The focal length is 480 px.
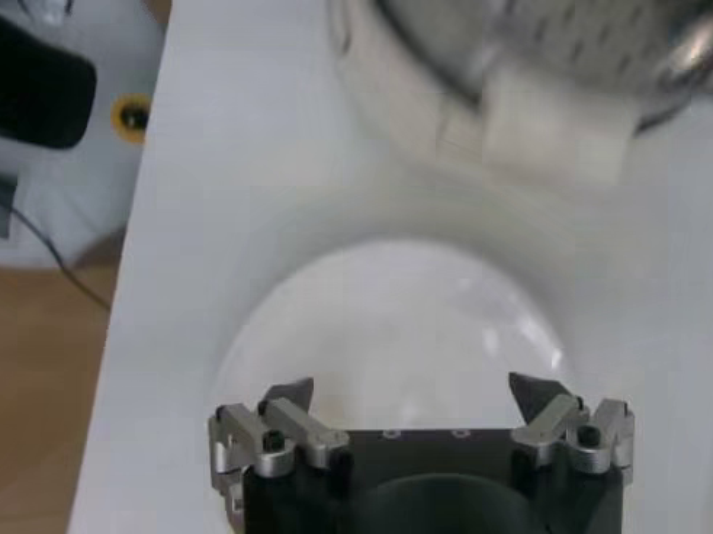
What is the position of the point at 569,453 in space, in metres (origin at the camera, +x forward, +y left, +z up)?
(0.146, -0.068, -0.059)

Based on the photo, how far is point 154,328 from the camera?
389mm

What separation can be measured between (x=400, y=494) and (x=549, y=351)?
32.3 cm

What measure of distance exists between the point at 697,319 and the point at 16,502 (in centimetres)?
135.7

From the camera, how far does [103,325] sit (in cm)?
113.7

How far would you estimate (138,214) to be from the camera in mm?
392

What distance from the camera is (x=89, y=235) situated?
90.9 cm

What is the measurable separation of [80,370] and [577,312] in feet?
3.617

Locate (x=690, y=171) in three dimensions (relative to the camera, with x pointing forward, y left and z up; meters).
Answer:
(0.467, -0.345, 0.098)

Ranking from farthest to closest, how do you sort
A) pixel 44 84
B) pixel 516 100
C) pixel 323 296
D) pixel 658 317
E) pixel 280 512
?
pixel 44 84 → pixel 658 317 → pixel 323 296 → pixel 516 100 → pixel 280 512

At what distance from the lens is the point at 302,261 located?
16.03 inches

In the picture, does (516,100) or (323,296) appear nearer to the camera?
(516,100)

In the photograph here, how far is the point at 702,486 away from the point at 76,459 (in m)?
1.210

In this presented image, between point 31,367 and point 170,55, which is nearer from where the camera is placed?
point 170,55

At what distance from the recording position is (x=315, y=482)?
0.144m

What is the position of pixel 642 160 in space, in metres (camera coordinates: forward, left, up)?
(0.460, -0.288, 0.107)

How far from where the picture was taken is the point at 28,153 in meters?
0.868

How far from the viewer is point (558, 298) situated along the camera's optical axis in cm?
43.9

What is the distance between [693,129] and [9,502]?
4.732 feet

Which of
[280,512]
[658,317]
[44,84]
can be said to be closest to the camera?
[280,512]

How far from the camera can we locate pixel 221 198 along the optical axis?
40.1 centimetres

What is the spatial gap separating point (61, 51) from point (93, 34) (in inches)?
2.61

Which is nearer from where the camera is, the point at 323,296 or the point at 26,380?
the point at 323,296
